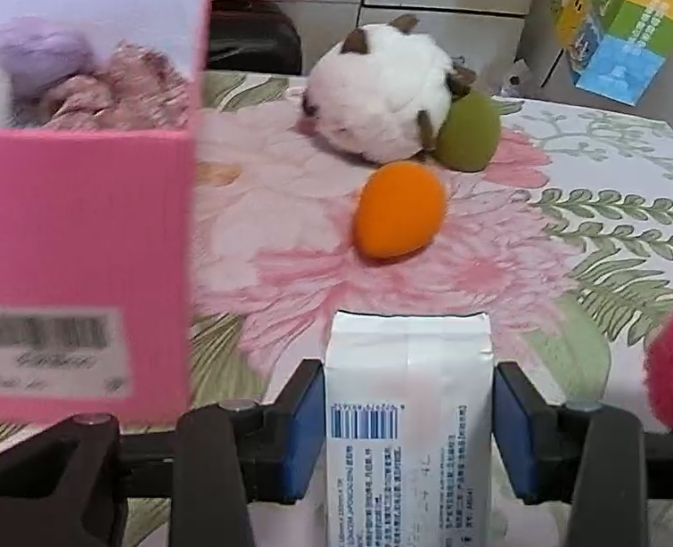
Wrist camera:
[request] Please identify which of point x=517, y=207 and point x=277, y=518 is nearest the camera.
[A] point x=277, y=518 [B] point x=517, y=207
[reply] A
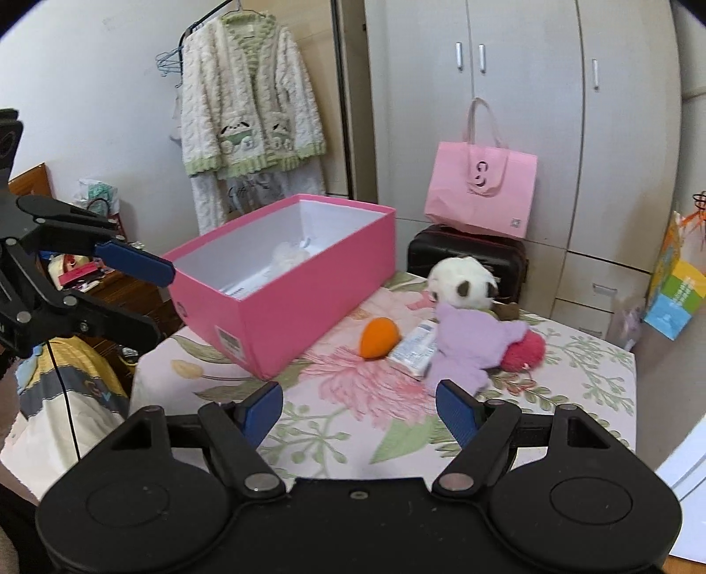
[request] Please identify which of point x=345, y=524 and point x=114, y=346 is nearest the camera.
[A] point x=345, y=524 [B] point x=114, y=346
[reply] A
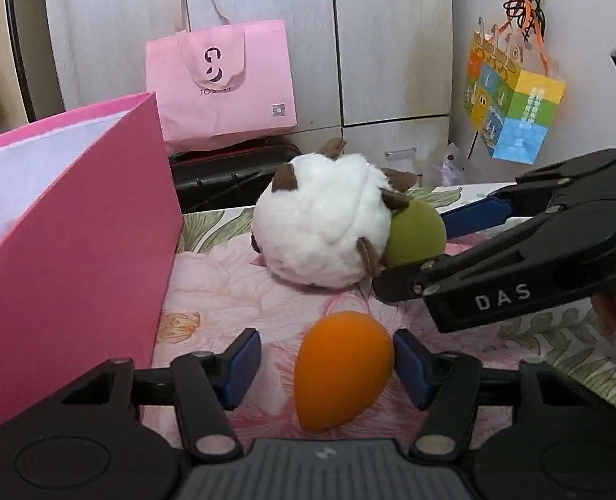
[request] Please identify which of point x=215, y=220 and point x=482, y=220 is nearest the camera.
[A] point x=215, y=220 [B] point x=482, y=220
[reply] B
